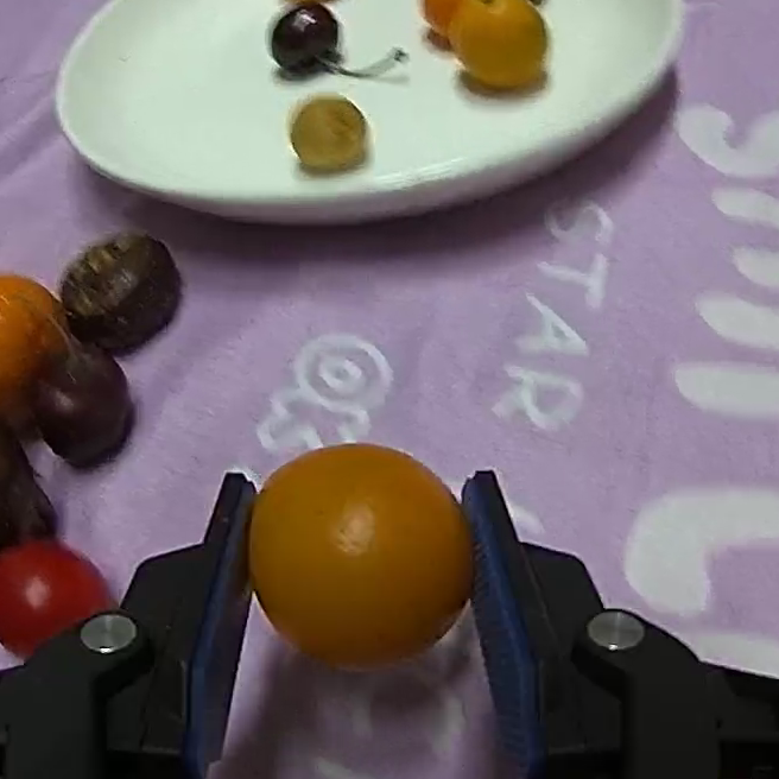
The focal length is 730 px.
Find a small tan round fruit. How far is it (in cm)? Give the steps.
Position in the image: (325, 132)
Endpoints: (290, 134), (367, 134)
Span in pixels = 367 - 290 = 77 px
Real span: about 2.5 cm
Distance from the camera = focal length * real span / span in pixels = 730 * 2.5 / 77 = 23.7 cm
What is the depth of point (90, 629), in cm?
7.7
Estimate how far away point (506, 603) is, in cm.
8.7
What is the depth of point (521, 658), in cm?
7.7
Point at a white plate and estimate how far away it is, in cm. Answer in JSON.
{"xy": [173, 100], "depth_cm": 29.5}
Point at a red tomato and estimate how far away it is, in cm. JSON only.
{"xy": [35, 587], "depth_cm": 14.0}
